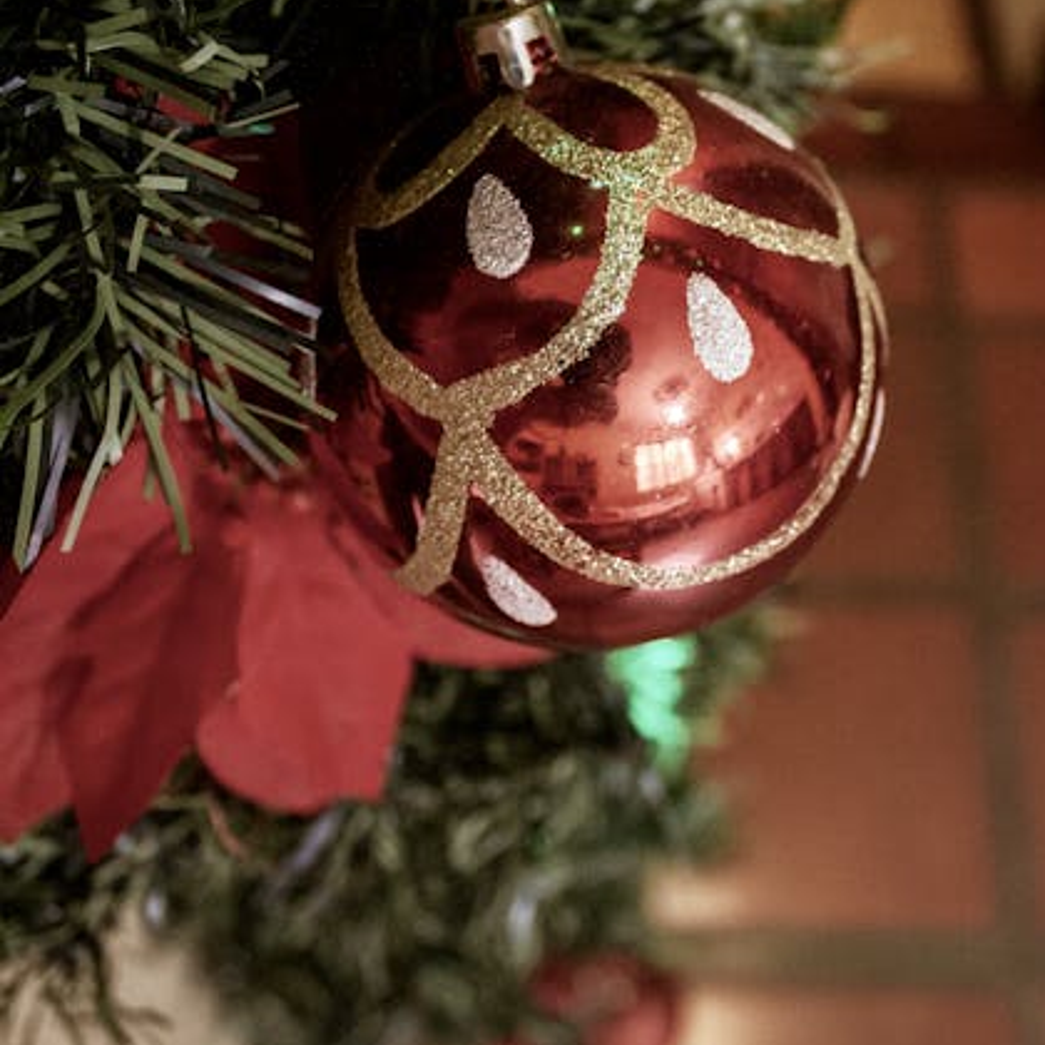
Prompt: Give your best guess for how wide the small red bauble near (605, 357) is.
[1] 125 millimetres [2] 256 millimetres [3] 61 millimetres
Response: 3

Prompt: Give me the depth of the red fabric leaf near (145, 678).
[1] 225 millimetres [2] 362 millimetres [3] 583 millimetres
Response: 1

